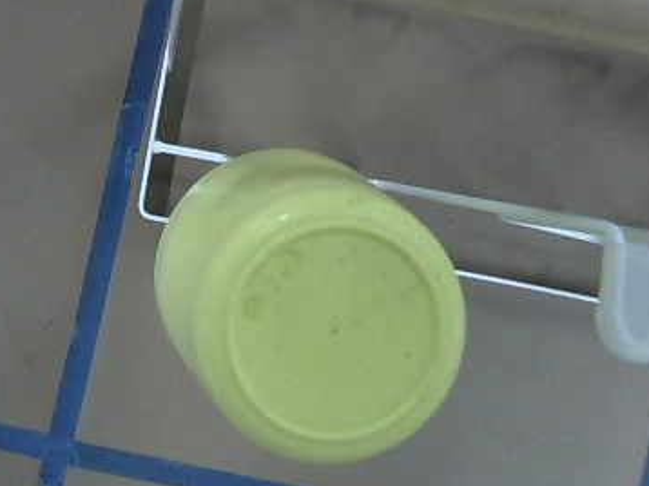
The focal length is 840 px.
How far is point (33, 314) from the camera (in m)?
0.323
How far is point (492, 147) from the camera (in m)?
0.329
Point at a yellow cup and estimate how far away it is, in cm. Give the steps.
Position in the image: (310, 300)
Edges: (214, 399), (403, 209)
Span in the image = √((403 - 214)² + (399 - 209)²) = 268 px
Physical span ≈ 5.5 cm
Depth = focal length · physical span / span in the image = 840 · 5.5 / 268 = 17.2 cm
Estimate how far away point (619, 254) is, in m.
0.177
